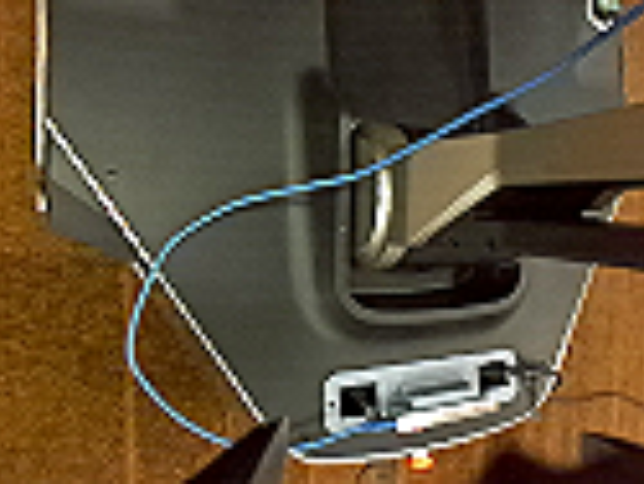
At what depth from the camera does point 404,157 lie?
1.093 feet

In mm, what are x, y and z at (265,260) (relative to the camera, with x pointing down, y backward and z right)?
(15, -402, -47)

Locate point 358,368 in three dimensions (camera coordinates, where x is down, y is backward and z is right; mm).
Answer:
(117, -432, 34)

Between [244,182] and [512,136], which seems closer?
[512,136]

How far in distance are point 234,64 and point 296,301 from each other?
21.0cm

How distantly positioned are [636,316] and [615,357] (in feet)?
0.363

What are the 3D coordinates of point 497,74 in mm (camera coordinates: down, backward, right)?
(-185, -504, 194)

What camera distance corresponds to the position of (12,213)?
0.626 m

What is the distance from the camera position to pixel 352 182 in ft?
1.237

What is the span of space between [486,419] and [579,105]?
38.3 cm

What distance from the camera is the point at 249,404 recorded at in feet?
1.322

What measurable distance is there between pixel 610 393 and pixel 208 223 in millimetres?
1068

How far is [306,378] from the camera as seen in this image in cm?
41.8

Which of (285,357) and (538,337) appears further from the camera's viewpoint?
(538,337)

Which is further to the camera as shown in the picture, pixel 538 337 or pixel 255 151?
pixel 538 337

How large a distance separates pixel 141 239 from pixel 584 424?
1054 mm

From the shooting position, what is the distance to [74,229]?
1.424 feet

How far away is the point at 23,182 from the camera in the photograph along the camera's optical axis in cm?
62.7

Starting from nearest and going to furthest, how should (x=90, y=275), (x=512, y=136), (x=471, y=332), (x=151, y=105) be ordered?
(x=512, y=136) < (x=151, y=105) < (x=471, y=332) < (x=90, y=275)

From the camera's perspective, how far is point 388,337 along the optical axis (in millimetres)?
439

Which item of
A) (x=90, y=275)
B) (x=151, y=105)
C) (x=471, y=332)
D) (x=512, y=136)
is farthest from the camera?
(x=90, y=275)

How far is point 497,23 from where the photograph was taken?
0.508 m

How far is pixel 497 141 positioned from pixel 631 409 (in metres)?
1.118
